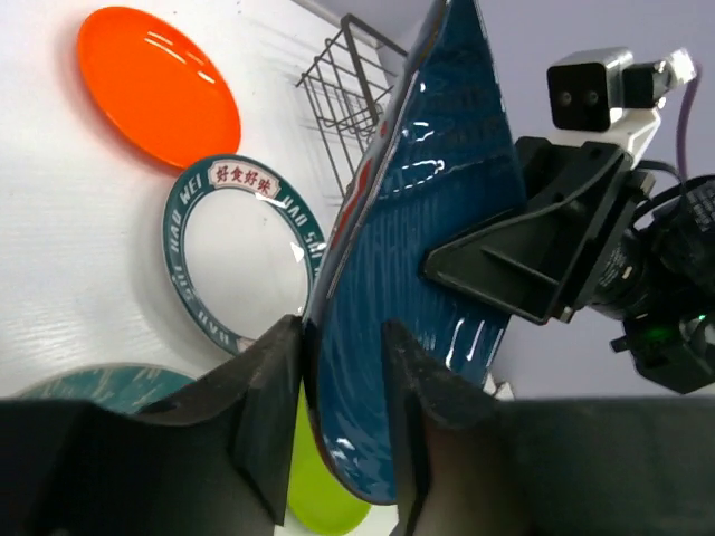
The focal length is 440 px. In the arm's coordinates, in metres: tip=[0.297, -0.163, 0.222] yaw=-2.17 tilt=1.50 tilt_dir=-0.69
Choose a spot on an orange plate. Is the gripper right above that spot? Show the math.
Orange plate: pixel (150, 78)
Going straight down, the gripper lands at: (79, 418)
Error right in the image ≈ -0.038 m (measured in the arm's xy plane; from this camera angle, the point appears right of the landing spot)
Error up in the image ≈ 0.279 m
Image right, in the arm's axes = (cos(yaw), sin(yaw)) = (cos(-2.17), sin(-2.17)) = (-0.564, -0.826)
Image up, in the arm's axes = (-sin(yaw), cos(yaw)) = (0.826, -0.564)
Move = error right × image right + error up × image up = -0.038 × (-0.564, -0.826) + 0.279 × (0.826, -0.564) = (0.252, -0.126) m
Goal = tip + move = (0.297, -0.163) + (0.252, -0.126) = (0.549, -0.289) m
Length of the move = √(0.252² + (-0.126)²) = 0.282 m
Lined up (within 0.02 m)? 0.282 ≥ 0.02, so no
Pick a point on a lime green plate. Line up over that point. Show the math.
Lime green plate: pixel (318, 501)
Going straight down, the gripper lands at: (79, 418)
Error right in the image ≈ 0.215 m
Error up in the image ≈ -0.031 m
Image right, in the arm's axes = (cos(yaw), sin(yaw)) = (cos(-2.17), sin(-2.17)) = (-0.564, -0.826)
Image up, in the arm's axes = (-sin(yaw), cos(yaw)) = (0.826, -0.564)
Move = error right × image right + error up × image up = 0.215 × (-0.564, -0.826) + (-0.031) × (0.826, -0.564) = (-0.147, -0.160) m
Goal = tip + move = (0.297, -0.163) + (-0.147, -0.160) = (0.150, -0.323) m
Length of the move = √((-0.147)² + (-0.160)²) = 0.217 m
Lined up already (within 0.02 m)? 0.217 ≥ 0.02, so no
